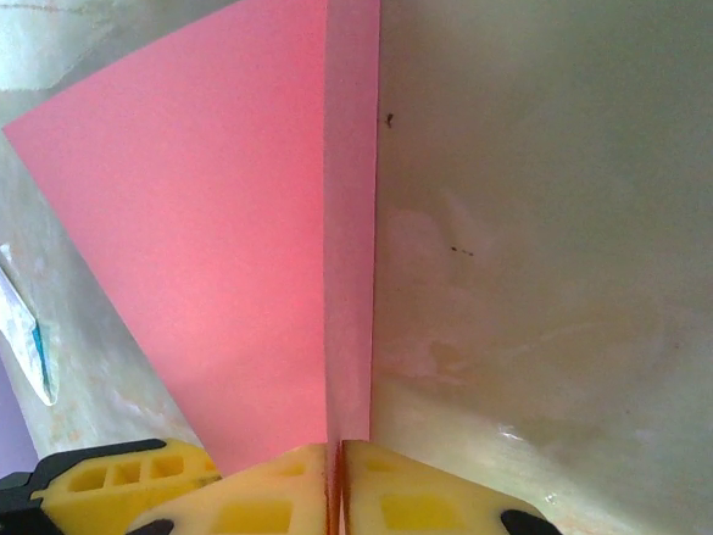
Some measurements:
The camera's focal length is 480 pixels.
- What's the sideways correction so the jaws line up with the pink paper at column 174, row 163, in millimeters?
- left: 43 mm
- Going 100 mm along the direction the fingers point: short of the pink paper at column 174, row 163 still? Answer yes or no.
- no
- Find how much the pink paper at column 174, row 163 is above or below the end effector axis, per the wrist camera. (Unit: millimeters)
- up: 46 mm
